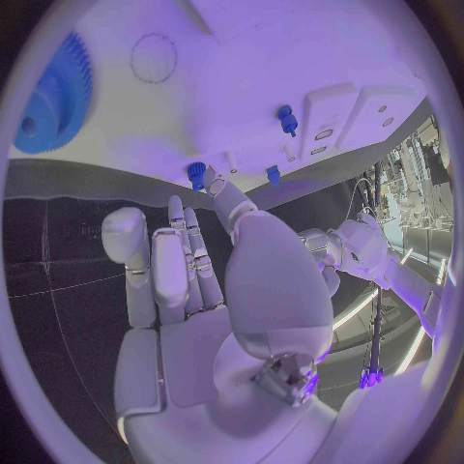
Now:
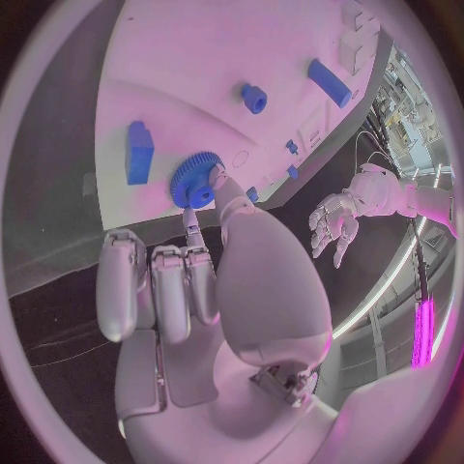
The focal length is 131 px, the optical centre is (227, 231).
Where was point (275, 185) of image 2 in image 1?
[245, 183]
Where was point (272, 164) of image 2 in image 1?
[245, 139]
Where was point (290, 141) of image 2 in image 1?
[289, 110]
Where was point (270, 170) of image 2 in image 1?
[239, 149]
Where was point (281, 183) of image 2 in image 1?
[254, 185]
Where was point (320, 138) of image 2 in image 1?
[326, 149]
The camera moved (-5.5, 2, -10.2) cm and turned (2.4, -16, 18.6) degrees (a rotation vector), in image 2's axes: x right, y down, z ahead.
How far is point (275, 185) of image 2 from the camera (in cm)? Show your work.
In image 1: (245, 183)
Lens distortion: too large to triangulate
Depth by eye ~ 32.9 cm
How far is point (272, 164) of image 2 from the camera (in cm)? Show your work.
In image 1: (245, 139)
Lens distortion: too large to triangulate
Depth by eye ~ 21.9 cm
